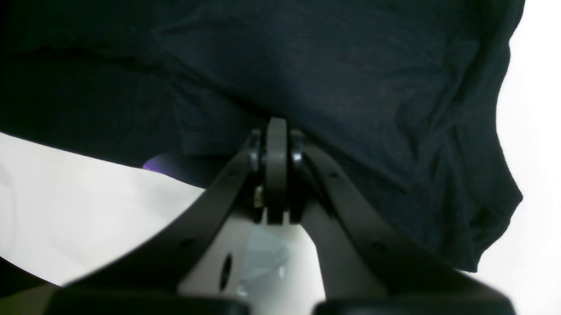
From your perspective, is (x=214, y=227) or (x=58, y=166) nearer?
(x=214, y=227)

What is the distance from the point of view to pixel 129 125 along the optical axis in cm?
17.6

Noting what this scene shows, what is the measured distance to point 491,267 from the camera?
16.7 cm

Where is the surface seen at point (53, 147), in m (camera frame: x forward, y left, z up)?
(0.187, 0.180, 0.008)

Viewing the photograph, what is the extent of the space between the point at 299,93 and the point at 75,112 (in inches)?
6.73

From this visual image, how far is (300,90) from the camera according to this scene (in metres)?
0.160

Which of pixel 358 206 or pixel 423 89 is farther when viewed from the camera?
pixel 423 89

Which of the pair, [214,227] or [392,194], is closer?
[214,227]

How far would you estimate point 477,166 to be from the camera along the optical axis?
0.525ft

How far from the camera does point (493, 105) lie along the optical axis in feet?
0.516

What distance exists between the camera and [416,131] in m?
0.159

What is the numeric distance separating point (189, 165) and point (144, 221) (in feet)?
0.190

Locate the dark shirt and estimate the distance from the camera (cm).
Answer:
[351, 87], 16.2 cm

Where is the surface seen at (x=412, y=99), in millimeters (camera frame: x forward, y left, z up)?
(159, -87, 39)

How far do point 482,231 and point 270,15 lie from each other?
0.660 ft

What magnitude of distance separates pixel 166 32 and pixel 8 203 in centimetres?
19.4

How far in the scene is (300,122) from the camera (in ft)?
0.523

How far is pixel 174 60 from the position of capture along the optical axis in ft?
0.536
